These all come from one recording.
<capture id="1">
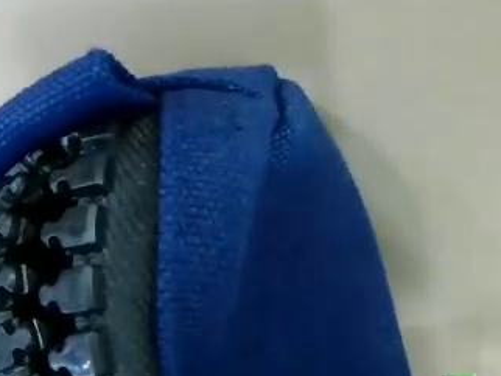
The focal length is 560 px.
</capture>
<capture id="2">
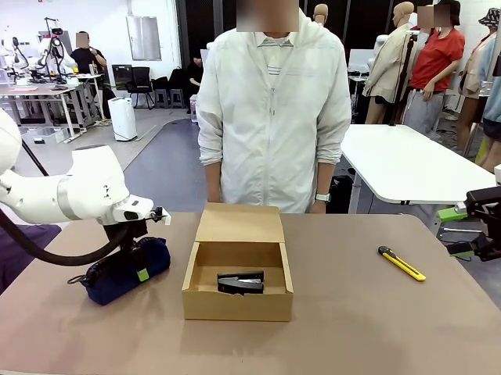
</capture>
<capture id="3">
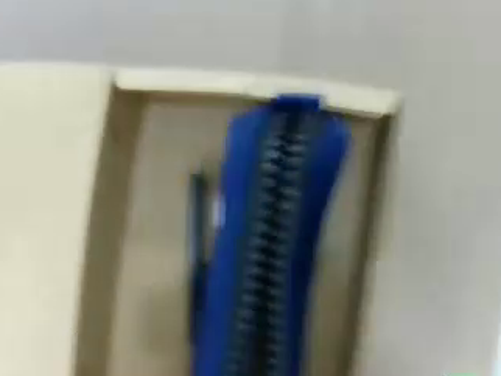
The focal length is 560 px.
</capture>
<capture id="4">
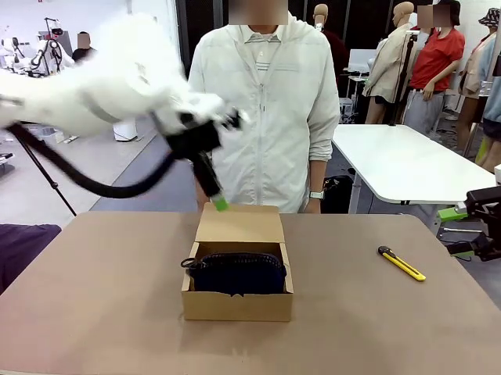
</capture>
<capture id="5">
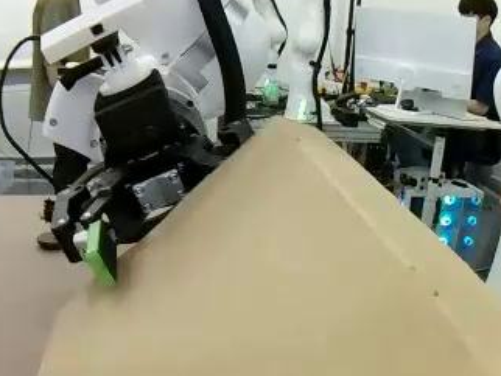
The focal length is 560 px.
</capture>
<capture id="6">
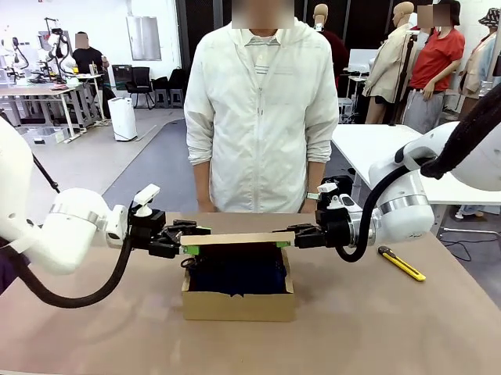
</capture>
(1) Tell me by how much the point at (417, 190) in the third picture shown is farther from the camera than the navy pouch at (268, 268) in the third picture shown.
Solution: 4.3 inches
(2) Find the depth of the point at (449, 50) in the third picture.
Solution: 16.8 inches
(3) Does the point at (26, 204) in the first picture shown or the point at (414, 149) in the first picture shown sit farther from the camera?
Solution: the point at (414, 149) in the first picture shown
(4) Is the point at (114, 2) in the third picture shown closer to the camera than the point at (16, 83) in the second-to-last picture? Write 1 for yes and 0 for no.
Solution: 1
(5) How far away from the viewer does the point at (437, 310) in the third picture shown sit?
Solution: 16.1 inches
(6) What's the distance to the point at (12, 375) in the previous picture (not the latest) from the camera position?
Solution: 15.5 inches
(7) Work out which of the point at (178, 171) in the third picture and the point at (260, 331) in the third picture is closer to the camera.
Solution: the point at (260, 331) in the third picture
